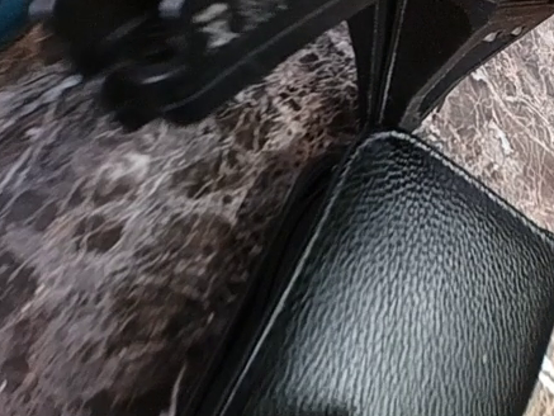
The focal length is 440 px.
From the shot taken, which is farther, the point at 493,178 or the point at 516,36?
the point at 493,178

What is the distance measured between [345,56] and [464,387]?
13.2 centimetres

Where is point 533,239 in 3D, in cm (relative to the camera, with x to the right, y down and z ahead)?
(8.8, 1.0, 13.2)

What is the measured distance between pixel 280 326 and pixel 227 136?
0.251ft

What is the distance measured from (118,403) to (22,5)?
0.479 ft

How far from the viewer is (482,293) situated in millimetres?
123

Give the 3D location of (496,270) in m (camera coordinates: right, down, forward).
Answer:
(0.070, 0.019, 0.126)

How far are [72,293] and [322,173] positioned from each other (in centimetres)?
9.9

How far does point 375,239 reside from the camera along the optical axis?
12.1 cm

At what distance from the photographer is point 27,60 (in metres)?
0.158

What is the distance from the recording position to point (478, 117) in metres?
0.171

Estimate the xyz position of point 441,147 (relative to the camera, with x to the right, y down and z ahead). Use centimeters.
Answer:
(6.6, -2.5, 16.6)

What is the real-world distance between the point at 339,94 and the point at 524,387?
5.00 inches

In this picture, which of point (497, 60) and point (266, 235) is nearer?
point (266, 235)

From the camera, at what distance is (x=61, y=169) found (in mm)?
149

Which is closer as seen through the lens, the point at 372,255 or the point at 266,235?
the point at 372,255

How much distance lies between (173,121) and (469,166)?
14.5 centimetres

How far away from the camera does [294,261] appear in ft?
0.380

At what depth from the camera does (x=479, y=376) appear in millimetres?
117

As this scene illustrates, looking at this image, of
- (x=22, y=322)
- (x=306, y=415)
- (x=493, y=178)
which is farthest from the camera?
(x=493, y=178)

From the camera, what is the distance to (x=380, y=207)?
12.3cm

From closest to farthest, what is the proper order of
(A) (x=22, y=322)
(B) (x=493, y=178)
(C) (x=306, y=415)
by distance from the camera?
(C) (x=306, y=415) → (A) (x=22, y=322) → (B) (x=493, y=178)

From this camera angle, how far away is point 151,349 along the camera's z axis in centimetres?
13.7
